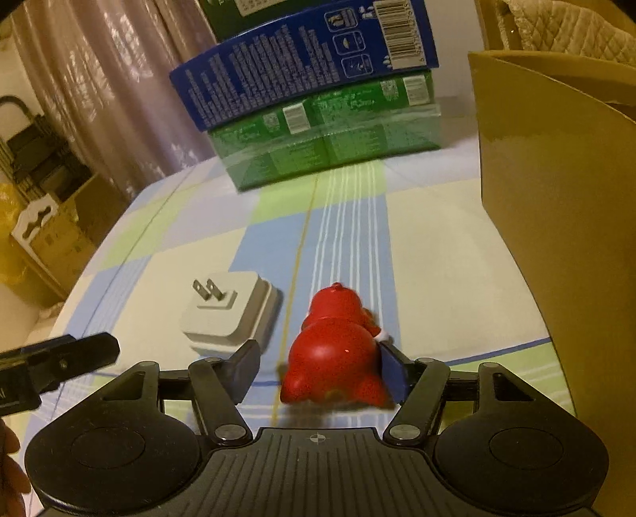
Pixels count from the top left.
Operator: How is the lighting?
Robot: The scene is fairly evenly lit, with soft light and no harsh shadows on the table.
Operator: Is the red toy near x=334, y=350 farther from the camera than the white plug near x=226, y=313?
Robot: No.
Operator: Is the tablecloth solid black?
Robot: No, it's a pastel checked and striped pattern.
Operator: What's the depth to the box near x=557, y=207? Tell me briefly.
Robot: Looks like 100mm.
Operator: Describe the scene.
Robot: A black gripper reaches over a table with a checked and striped cloth, where a small red object and a white plug adapter sit. Stacked boxes stand behind them, and a large brown cardboard box is on the right. A shiny curtain and some clutter are visible in the background on the left.
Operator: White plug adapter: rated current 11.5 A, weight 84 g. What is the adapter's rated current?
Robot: The adapter's rated current is 11.5 A.
